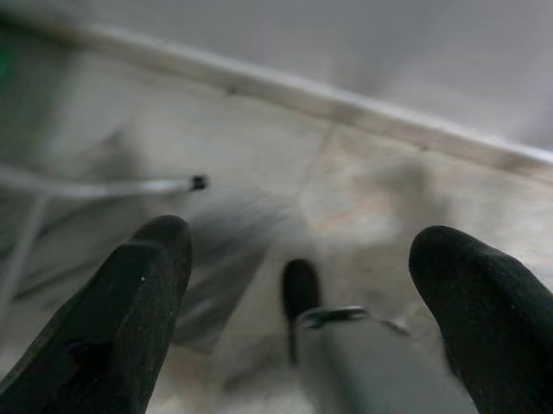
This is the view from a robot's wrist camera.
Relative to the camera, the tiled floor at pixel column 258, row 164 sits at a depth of 66.6 cm.
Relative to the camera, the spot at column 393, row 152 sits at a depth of 66.3 cm.
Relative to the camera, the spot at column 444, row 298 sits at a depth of 8.5 cm.
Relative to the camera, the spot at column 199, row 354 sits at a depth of 62.7 cm.
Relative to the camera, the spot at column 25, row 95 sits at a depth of 86.2 cm.
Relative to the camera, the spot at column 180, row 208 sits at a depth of 67.5 cm.
